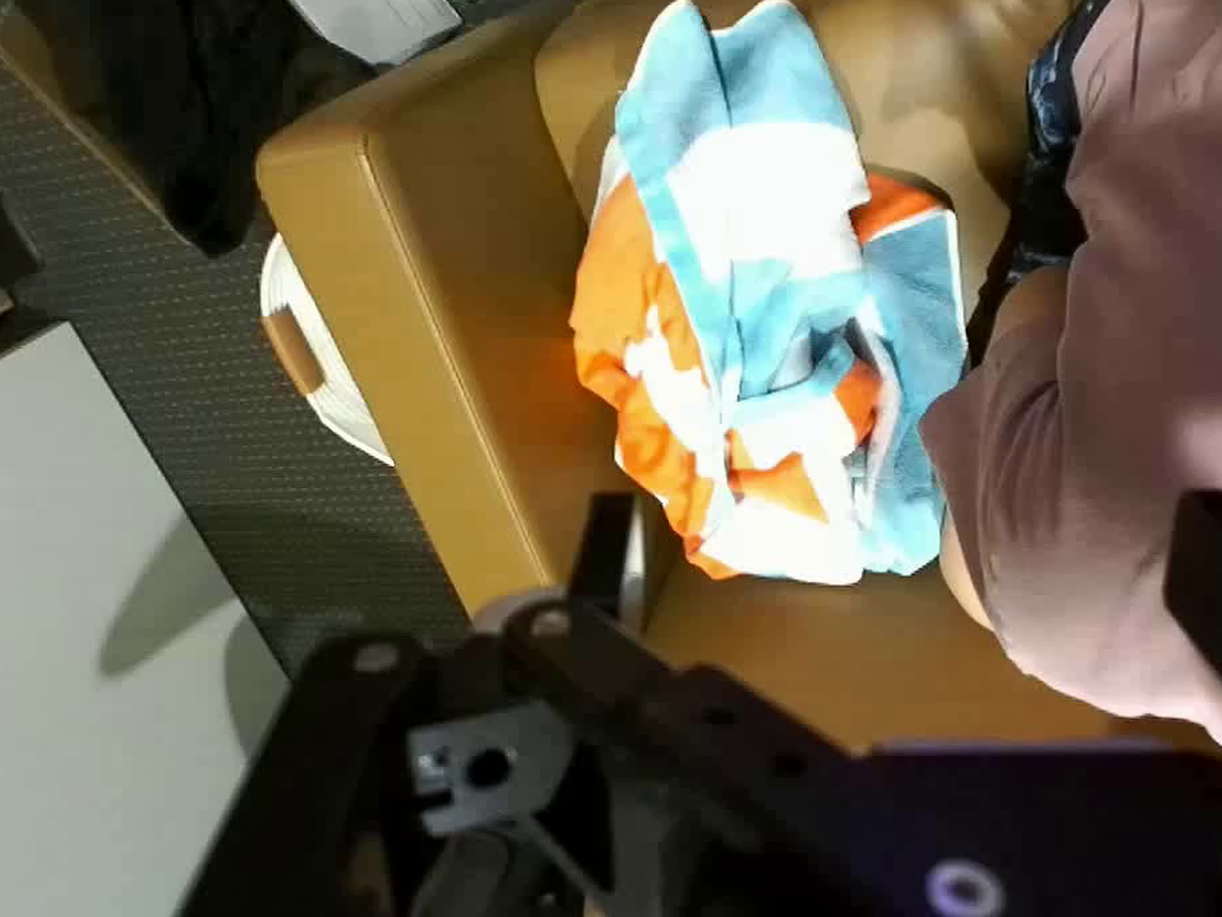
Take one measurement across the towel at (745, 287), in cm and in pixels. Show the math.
Physical size ≈ 31.8 cm
Opposite edges: (576, 278), (959, 300)
Size in the image = √((959 - 576)² + (300 - 278)²) = 384 px
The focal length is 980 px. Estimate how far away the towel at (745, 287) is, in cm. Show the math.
Depth = focal length × physical size / size in the image = 980 × 31.8 / 384 = 81.2 cm
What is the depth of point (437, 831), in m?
0.11
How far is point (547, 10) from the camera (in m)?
0.95
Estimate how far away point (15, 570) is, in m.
1.69
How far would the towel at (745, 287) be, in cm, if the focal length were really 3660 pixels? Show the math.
Depth = focal length × physical size / size in the image = 3660 × 31.8 / 384 = 303.1 cm
